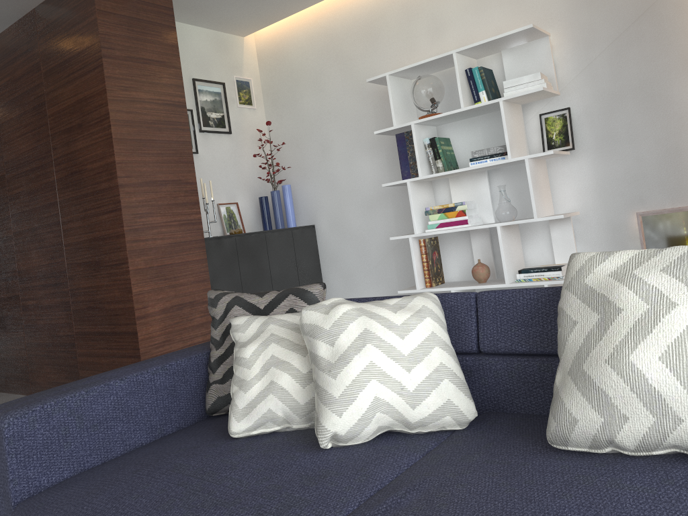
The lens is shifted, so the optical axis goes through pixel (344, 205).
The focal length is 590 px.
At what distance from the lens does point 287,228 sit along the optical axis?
4.48 m

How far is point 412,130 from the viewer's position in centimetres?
380

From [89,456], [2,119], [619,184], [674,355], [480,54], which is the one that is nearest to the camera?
[674,355]

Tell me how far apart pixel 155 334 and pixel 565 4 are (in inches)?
121

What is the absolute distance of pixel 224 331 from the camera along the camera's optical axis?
192 centimetres

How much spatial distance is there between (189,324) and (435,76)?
7.46 ft

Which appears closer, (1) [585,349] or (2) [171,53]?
(1) [585,349]

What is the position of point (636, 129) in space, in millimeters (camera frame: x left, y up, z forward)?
(-1622, 420, 3289)

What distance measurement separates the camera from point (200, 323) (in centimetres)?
368

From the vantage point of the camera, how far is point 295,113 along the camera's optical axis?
4811 millimetres

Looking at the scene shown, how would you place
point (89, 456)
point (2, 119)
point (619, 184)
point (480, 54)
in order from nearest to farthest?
1. point (89, 456)
2. point (619, 184)
3. point (480, 54)
4. point (2, 119)

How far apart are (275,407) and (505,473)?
2.07ft

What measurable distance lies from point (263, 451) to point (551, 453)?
667mm

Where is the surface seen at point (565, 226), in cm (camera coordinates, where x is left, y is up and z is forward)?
(-131, -12, 352)

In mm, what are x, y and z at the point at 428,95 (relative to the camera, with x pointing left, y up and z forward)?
(-531, 688, 3738)

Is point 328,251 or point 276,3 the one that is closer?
point 276,3

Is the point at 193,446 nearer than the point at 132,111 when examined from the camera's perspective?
Yes

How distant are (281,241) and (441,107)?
1504 mm

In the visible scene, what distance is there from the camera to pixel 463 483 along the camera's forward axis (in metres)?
1.14

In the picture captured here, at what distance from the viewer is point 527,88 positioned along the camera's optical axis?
11.1 feet

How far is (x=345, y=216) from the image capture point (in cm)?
456

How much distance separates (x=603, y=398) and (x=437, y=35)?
128 inches

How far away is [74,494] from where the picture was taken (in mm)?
1373
